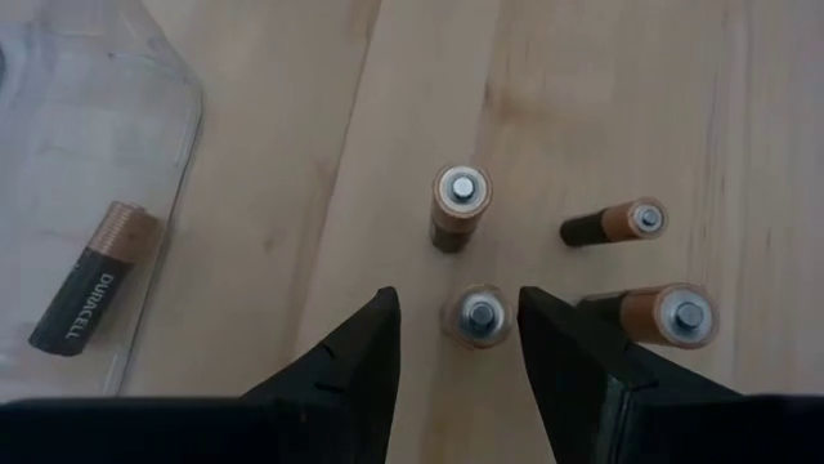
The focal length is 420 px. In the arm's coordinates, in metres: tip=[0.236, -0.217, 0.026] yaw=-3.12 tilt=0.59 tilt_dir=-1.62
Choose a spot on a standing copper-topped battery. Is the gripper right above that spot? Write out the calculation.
Standing copper-topped battery: at (477, 316)
Where the gripper would land: (453, 308)
Error right in the image ≈ 0.002 m
Error up in the image ≈ -0.003 m
Image right, in the arm's axes = (cos(yaw), sin(yaw)) = (cos(-3.12), sin(-3.12)) = (-1.000, -0.022)
Image up, in the arm's axes = (-sin(yaw), cos(yaw)) = (0.022, -1.000)
Move = error right * image right + error up * image up = 0.002 * (-1.000, -0.022) + (-0.003) * (0.022, -1.000) = (-0.002, 0.003) m
Goal = tip + move = (0.236, -0.217) + (-0.002, 0.003) = (0.234, -0.214) m
Length of the move = sqrt((-0.002)^2 + 0.003^2) = 0.004 m
Lined up (within 0.02 m)? 0.004 < 0.02, so yes
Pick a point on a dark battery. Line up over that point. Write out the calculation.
Dark battery: at (94, 279)
Where the gripper would land: (453, 308)
Error right in the image ≈ -0.109 m
Error up in the image ≈ 0.010 m
Image right, in the arm's axes = (cos(yaw), sin(yaw)) = (cos(-3.12), sin(-3.12)) = (-1.000, -0.022)
Image up, in the arm's axes = (-sin(yaw), cos(yaw)) = (0.022, -1.000)
Move = error right * image right + error up * image up = -0.109 * (-1.000, -0.022) + 0.010 * (0.022, -1.000) = (0.109, -0.008) m
Goal = tip + move = (0.236, -0.217) + (0.109, -0.008) = (0.345, -0.225) m
Length of the move = sqrt(0.109^2 + (-0.008)^2) = 0.109 m
Lined up to begin with (within 0.02 m)? 0.109 >= 0.02, so no
